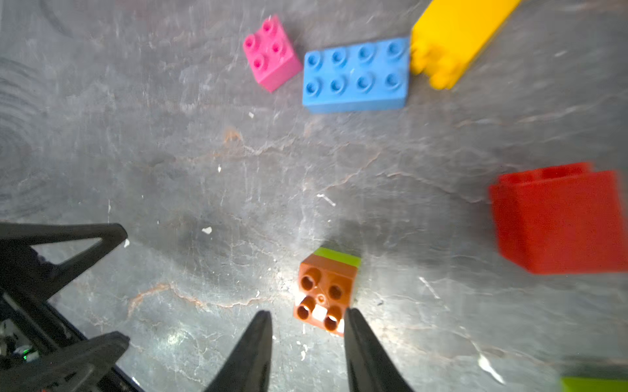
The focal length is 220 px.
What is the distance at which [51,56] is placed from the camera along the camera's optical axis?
28.9 cm

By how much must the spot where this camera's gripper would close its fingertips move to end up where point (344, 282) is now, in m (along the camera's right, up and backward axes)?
(0.019, 0.007, -0.023)

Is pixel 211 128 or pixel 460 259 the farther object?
pixel 211 128

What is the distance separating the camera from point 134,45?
9.10 inches

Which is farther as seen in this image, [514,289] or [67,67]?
[67,67]

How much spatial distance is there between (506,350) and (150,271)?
0.976ft

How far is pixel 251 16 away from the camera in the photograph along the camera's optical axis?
0.181m

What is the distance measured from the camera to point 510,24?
123 millimetres

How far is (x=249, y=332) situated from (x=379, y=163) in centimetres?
11.8

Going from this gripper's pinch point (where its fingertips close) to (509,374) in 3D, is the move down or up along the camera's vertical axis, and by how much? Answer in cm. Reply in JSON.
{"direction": "down", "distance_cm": 4.6}

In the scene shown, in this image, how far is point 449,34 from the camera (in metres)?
0.107

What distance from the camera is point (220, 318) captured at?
19.8 cm

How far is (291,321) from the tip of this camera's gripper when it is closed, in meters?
0.090

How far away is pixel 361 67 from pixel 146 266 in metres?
0.267

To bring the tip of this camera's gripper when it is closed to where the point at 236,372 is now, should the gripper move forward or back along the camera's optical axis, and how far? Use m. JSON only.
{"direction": "back", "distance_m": 0.033}

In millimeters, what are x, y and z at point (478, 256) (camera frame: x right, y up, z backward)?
(101, -34, -130)

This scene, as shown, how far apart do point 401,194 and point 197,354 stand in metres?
0.229

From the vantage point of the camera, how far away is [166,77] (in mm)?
216

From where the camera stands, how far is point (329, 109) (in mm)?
153

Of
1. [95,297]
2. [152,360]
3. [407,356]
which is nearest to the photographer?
[407,356]

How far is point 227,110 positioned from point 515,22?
0.199 meters

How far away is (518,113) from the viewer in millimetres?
122

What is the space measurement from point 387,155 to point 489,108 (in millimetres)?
60

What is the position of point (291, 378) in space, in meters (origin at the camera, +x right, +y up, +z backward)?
(-0.012, -0.136, -0.174)

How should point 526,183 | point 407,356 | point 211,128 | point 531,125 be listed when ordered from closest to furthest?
1. point 526,183
2. point 531,125
3. point 407,356
4. point 211,128

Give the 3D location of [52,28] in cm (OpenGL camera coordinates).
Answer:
(-33.5, 20.4, -28.7)
